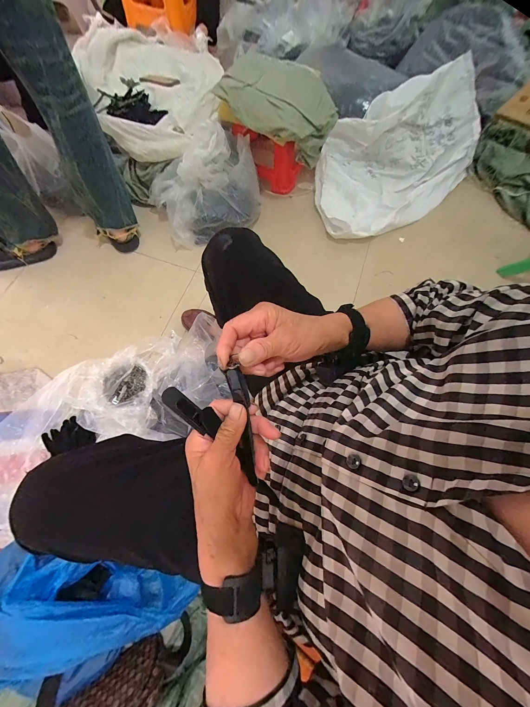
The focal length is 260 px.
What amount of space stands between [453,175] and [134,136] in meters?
1.311

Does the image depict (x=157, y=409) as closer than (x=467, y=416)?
No

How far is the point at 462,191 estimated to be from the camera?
45.18 inches

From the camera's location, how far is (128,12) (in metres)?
1.468

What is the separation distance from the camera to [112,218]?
92.5cm

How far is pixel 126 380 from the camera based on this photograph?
33.05 inches

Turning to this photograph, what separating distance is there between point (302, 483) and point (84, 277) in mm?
1111

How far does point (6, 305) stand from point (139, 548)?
107.9 cm

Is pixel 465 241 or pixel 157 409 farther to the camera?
pixel 465 241

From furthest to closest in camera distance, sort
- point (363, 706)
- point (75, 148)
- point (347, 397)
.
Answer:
point (75, 148) > point (347, 397) > point (363, 706)

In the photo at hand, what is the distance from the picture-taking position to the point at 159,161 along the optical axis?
0.995m

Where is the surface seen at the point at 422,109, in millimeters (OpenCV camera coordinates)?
(616, -952, 1008)

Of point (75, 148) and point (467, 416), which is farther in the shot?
point (75, 148)

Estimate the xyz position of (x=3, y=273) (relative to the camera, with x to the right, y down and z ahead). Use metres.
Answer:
(-1.005, -0.305, 0.989)

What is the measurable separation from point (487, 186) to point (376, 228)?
556 mm

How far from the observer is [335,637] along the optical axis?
17.8 cm

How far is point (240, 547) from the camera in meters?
0.225

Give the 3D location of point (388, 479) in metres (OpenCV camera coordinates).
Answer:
(0.094, 0.095, 0.196)

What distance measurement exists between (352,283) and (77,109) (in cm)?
103.7

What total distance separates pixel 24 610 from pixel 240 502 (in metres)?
0.658

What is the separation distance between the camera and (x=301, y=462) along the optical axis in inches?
11.14

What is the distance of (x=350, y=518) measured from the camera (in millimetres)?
194

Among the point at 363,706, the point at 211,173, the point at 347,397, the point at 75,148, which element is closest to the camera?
the point at 363,706
